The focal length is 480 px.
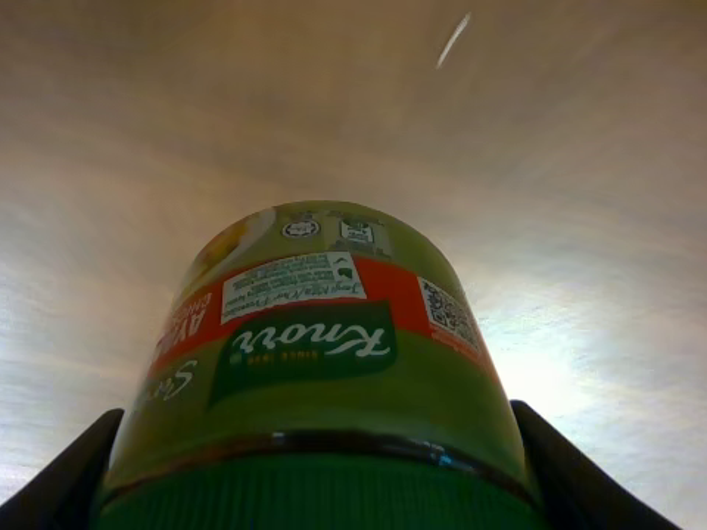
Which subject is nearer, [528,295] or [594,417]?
[528,295]

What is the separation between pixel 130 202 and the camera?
0.584ft

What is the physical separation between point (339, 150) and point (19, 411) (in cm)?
19.1

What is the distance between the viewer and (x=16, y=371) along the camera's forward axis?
0.21 m

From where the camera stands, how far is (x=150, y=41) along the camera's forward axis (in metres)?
0.15

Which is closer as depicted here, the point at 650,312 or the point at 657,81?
the point at 657,81

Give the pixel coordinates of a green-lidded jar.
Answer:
[323, 354]

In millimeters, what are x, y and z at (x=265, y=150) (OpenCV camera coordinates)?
(-33, -42, 176)

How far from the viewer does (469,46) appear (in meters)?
0.17

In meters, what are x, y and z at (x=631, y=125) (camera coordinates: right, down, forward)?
(0.109, -0.055, 0.191)

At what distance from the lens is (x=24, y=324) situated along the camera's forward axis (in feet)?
0.64

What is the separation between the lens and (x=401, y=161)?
185 mm

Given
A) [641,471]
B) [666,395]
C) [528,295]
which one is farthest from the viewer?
[641,471]

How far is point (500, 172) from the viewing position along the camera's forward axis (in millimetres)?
193

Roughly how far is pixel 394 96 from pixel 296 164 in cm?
4.3

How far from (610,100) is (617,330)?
0.12 meters

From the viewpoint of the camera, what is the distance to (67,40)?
15.1 cm

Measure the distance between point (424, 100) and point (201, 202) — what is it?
0.09m
